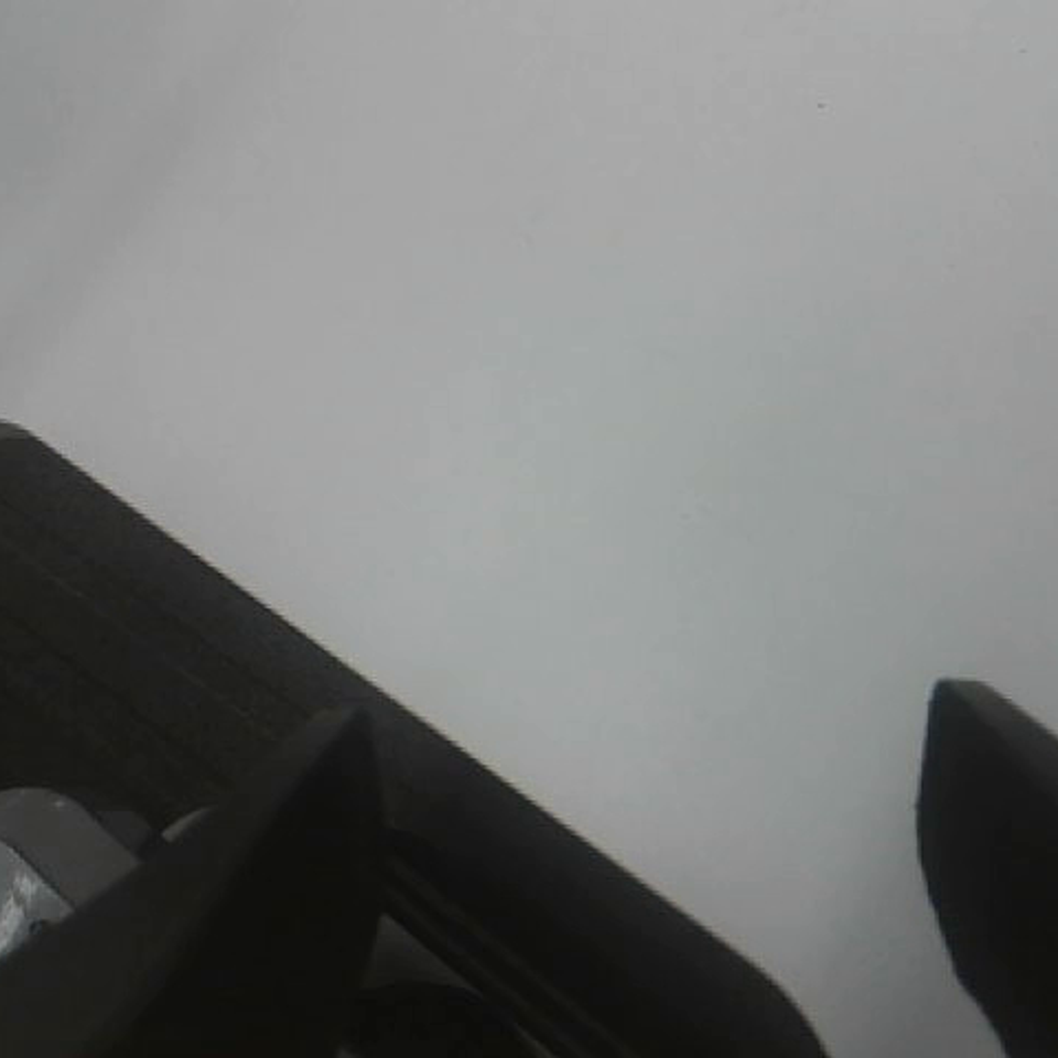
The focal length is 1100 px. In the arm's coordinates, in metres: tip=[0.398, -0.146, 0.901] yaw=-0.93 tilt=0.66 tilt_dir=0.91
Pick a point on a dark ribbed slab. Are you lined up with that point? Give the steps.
Dark ribbed slab: pixel (142, 640)
Where the gripper would land if it went straight down: (741, 787)
Offset right in the picture ≈ -0.170 m
Offset up in the picture ≈ 0.041 m
Picture right, in the arm's axes = (cos(yaw), sin(yaw)) = (cos(-0.93), sin(-0.93)) = (0.598, -0.802)
Picture up, in the arm's axes = (-sin(yaw), cos(yaw)) = (0.802, 0.598)
Move = offset right · picture right + offset up · picture up = -0.170 · (0.598, -0.802) + 0.041 · (0.802, 0.598) = (-0.069, 0.161) m
Target = tip + move = (0.398, -0.146) + (-0.069, 0.161) = (0.329, 0.015) m
Distance to move = √((-0.069)² + 0.161²) = 0.175 m
Lined up (within 0.02 m)? 0.175 ≥ 0.02, so no
